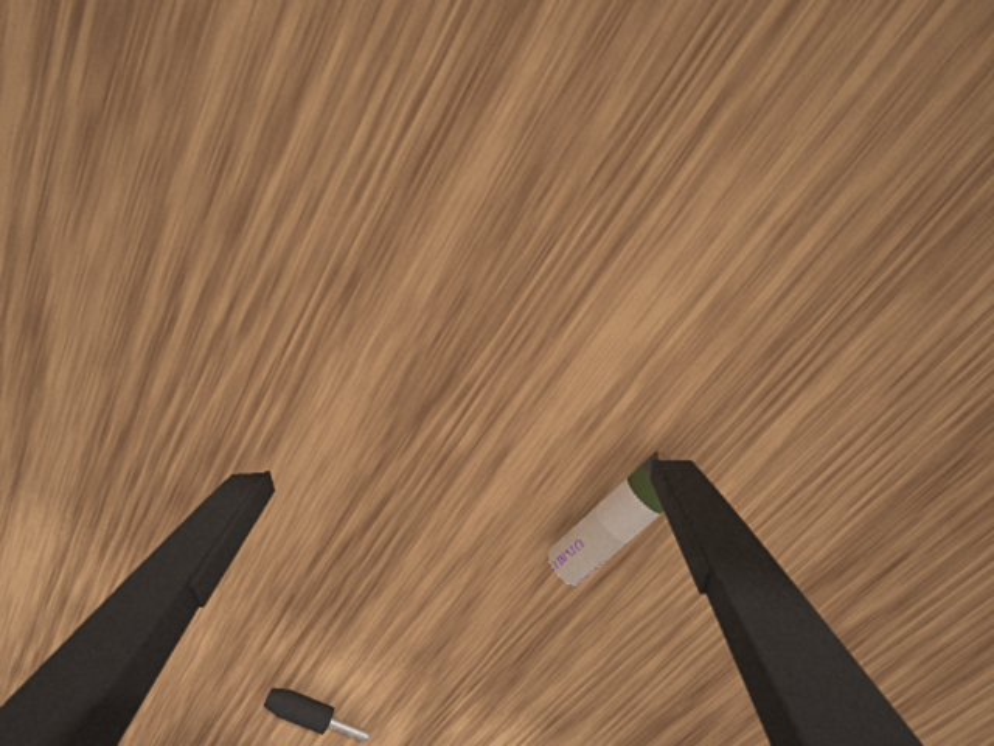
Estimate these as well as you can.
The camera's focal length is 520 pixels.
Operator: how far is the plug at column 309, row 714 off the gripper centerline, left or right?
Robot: Left by 2.6 inches
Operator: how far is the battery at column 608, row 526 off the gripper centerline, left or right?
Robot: Right by 1.6 inches
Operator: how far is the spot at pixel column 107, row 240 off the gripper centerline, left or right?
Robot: Left by 3.9 inches
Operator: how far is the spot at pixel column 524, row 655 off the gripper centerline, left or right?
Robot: Right by 0.7 inches
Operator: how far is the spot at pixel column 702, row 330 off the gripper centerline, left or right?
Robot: Right by 2.6 inches
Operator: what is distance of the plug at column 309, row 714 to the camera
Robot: 8.2 inches
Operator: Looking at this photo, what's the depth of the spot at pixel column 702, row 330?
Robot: 5.8 inches
